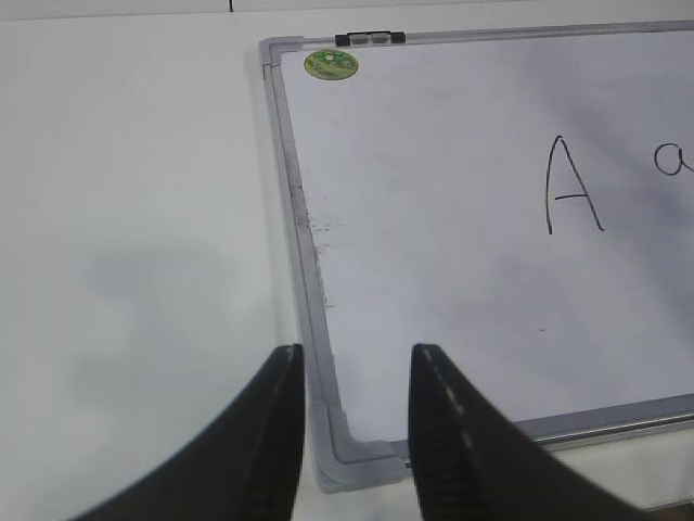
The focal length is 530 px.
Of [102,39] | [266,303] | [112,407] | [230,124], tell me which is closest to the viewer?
[112,407]

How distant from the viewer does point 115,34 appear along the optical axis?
555 mm

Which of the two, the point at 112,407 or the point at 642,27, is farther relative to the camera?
the point at 642,27

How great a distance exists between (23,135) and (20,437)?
26.6 cm

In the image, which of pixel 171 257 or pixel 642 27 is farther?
pixel 642 27

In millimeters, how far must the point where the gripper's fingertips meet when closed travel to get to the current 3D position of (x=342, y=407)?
206

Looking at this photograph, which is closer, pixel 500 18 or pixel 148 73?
pixel 148 73

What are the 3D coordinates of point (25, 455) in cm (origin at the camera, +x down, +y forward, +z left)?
(11.7, 29.5, 17.7)

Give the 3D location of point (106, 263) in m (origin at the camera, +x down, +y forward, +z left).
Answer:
(0.015, 0.378, 0.169)

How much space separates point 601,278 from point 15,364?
39.2 centimetres

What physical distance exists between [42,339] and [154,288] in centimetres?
7.2

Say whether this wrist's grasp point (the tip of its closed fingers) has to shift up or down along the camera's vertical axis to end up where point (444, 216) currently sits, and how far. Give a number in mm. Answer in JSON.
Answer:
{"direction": "up", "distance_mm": 56}

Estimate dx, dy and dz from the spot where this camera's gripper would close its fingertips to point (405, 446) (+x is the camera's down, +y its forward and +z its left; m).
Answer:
(0.081, 0.186, -0.030)

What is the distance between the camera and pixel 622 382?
337 mm

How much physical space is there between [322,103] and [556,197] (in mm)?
222

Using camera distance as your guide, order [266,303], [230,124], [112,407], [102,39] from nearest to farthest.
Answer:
[112,407]
[266,303]
[230,124]
[102,39]

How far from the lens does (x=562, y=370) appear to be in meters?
0.340

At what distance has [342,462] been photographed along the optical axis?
29.8 centimetres

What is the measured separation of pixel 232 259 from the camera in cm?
38.7

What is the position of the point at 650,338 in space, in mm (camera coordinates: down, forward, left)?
(63, 358, -201)

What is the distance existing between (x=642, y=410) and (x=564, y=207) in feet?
0.542

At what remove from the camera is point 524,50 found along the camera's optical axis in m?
0.570

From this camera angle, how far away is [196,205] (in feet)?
1.370

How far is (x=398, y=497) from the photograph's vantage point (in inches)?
11.60

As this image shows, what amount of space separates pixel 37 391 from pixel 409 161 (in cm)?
31.4

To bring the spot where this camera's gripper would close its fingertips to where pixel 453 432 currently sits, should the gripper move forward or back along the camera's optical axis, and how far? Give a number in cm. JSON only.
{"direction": "back", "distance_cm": 3.8}

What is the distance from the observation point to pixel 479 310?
363mm
